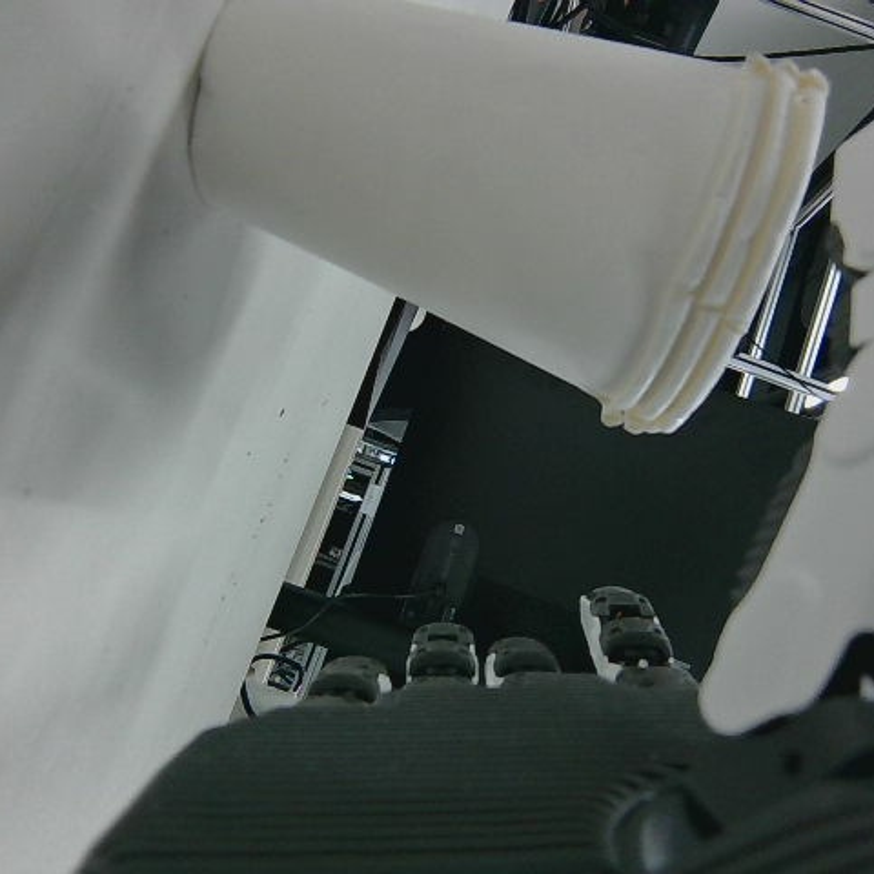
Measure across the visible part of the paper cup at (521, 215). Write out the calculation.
Physical size ~ 12.1 cm
Endpoints: (193, 161), (777, 258)
Size in pixels = sqrt((777 - 193)**2 + (258 - 161)**2) = 592 px
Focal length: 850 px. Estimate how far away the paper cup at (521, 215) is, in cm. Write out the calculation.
Depth = focal length * physical size / size in pixels = 850 * 12.1 / 592 = 17.4 cm
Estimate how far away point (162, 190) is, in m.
0.173
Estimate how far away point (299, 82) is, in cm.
16.5
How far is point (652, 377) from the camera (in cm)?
17.5
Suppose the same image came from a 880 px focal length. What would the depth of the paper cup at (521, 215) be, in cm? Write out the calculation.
Depth = focal length * physical size / size in pixels = 880 * 12.1 / 592 = 18.0 cm
